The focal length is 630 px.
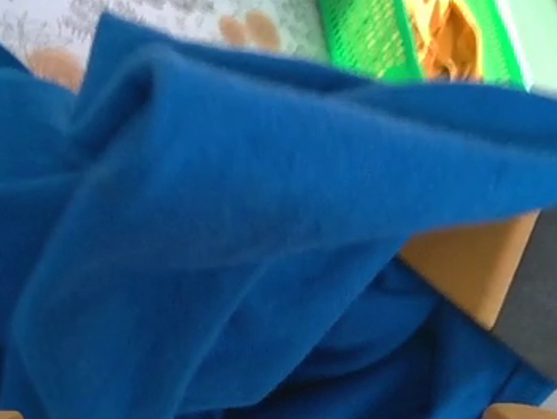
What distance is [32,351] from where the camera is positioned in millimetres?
125

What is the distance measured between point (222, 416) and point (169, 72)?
0.14 m

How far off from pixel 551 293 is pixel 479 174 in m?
0.06

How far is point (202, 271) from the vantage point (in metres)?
0.12

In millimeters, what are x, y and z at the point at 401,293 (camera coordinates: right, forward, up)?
(34, 176, -23)

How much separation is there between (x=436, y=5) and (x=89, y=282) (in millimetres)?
655

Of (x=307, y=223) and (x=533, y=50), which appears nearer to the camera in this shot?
(x=307, y=223)

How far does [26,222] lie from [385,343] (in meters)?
0.12

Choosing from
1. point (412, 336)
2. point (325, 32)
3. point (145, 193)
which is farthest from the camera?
point (325, 32)

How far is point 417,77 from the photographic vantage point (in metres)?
0.48

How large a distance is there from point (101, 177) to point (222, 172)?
20 millimetres

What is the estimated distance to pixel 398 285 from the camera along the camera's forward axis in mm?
175

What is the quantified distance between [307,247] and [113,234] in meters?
0.03

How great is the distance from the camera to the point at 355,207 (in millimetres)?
109

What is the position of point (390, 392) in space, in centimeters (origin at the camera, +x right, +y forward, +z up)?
(3.4, 19.2, -5.5)

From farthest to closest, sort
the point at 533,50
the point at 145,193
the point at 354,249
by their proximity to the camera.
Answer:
the point at 533,50 → the point at 354,249 → the point at 145,193

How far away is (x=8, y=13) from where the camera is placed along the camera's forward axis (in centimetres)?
33.7

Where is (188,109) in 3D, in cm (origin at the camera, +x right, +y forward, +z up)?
(-1.4, 9.7, 1.6)

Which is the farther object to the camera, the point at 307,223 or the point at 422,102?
the point at 422,102

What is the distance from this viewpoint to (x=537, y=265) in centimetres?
15.9

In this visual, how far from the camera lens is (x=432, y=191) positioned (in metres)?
0.12

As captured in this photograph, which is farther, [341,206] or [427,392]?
[427,392]

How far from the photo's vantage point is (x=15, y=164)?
21.0 cm
